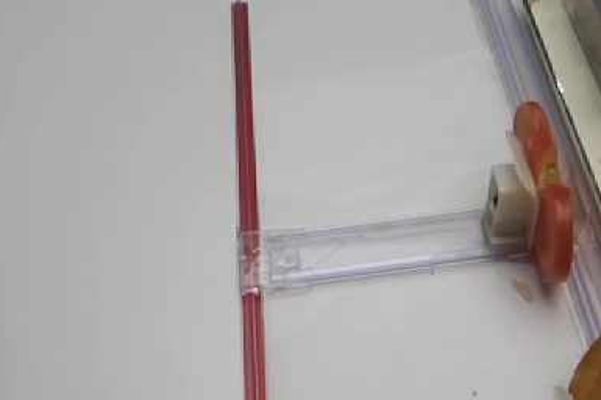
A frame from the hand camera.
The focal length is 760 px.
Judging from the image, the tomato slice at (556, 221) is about 5 cm long.
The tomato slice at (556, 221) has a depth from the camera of 35 cm.
